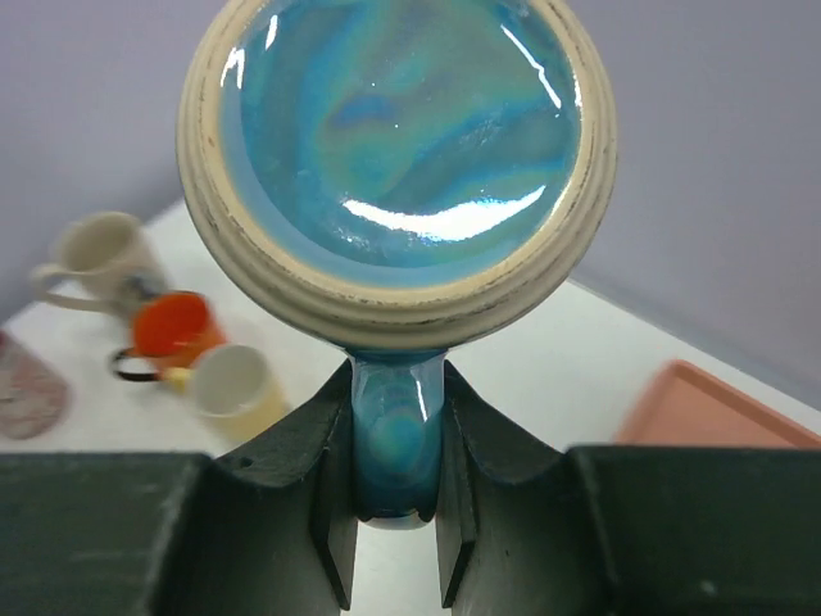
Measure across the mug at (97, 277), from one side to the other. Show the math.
Real size: about 11.2 cm
Opposite edges: (72, 226), (115, 314)
Size in the image = sqrt((115 - 72)^2 + (314 - 226)^2) = 98 px
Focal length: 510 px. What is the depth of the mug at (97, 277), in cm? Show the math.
Distance from the camera = focal length * real size / size in the image = 510 * 11.2 / 98 = 58.3 cm
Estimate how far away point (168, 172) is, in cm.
80.4
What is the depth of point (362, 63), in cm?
9.5
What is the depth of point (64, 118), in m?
0.649
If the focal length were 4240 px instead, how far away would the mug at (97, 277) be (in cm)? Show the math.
Distance from the camera = focal length * real size / size in the image = 4240 * 11.2 / 98 = 484.6 cm
